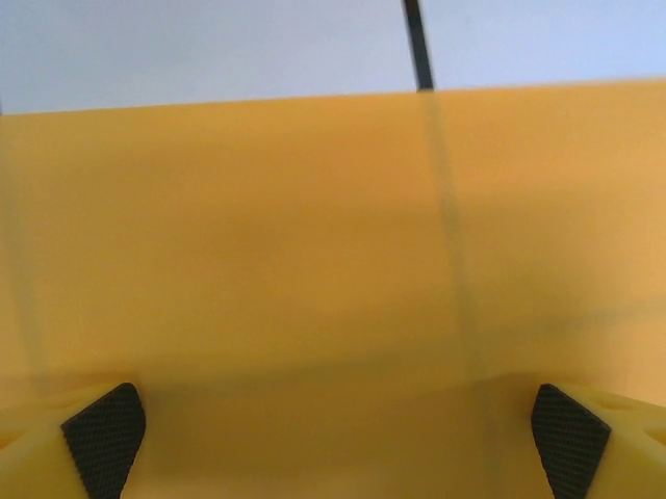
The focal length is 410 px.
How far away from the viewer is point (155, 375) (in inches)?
3.72

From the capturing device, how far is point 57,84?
0.309 ft

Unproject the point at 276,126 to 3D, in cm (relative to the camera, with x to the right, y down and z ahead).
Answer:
(-1.3, -2.9, 9.5)

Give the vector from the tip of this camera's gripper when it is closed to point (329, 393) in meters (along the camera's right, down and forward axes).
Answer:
(-0.002, -0.001, 0.001)

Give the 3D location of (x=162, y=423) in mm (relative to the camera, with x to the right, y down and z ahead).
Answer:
(-39, 40, 95)

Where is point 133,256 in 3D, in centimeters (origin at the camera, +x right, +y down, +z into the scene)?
(-4.5, 0.1, 9.4)

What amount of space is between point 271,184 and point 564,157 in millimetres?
69

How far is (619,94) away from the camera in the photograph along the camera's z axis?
0.314 feet

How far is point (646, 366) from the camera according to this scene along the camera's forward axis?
0.315ft

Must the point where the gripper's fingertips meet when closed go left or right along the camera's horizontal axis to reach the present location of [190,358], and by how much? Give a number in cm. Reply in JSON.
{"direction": "left", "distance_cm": 3.4}

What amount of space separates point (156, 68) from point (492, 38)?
0.257ft

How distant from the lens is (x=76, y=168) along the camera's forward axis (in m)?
0.094

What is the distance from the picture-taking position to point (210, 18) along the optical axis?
9.4 centimetres

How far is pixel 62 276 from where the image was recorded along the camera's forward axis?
94 millimetres

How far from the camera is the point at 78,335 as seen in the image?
0.309ft

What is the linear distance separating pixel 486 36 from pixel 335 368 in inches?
3.34

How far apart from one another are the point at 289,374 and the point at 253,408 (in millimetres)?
11

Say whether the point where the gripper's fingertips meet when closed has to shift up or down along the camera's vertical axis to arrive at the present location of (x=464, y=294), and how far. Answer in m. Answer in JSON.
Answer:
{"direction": "up", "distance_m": 0.024}

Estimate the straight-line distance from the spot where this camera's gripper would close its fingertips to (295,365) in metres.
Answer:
0.013

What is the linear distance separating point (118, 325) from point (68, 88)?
0.056 meters

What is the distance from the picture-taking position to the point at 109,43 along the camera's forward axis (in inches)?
3.71
